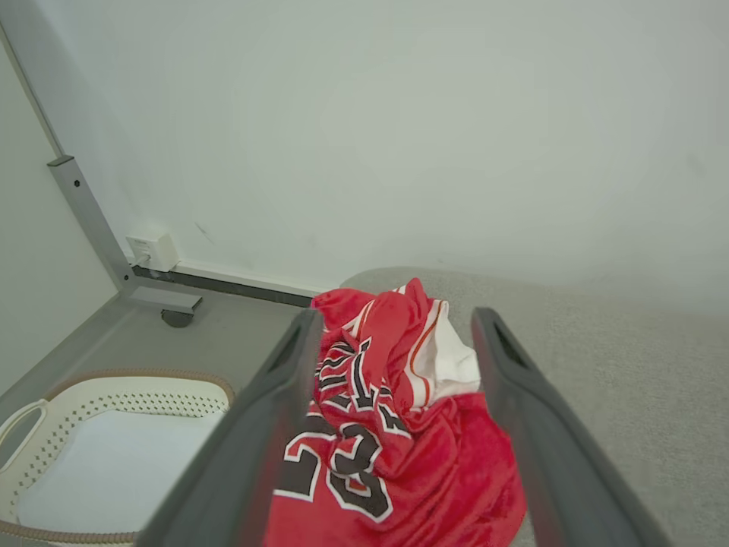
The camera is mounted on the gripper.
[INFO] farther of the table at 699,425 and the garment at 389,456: table
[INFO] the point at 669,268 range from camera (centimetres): 59
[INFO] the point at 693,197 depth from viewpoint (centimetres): 51
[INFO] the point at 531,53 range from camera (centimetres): 47
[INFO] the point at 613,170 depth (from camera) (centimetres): 53
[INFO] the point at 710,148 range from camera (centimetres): 47
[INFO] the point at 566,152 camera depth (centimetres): 53
